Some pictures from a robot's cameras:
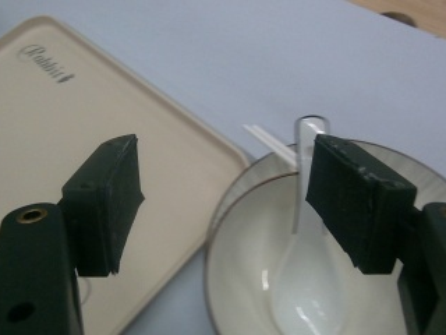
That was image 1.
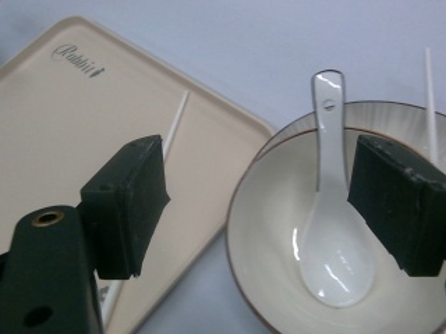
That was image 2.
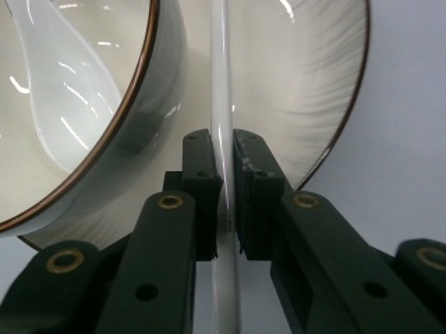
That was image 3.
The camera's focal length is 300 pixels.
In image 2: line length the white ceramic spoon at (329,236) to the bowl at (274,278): 4 cm
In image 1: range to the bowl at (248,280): 19 cm
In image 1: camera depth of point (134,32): 36 cm
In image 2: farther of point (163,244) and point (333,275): point (163,244)
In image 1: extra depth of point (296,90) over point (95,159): 21 cm
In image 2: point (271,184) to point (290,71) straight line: 15 cm
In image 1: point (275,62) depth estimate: 32 cm
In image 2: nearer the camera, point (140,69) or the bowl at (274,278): the bowl at (274,278)
